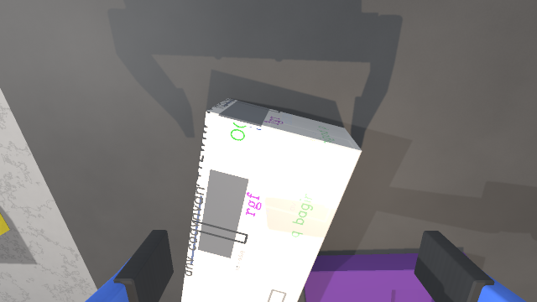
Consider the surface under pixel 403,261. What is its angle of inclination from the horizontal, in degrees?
90
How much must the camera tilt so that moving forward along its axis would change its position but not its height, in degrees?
68
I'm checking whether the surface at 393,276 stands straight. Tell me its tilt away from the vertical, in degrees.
90
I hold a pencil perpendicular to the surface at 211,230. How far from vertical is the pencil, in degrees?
0
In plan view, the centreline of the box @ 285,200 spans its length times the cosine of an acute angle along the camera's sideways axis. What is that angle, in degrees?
77
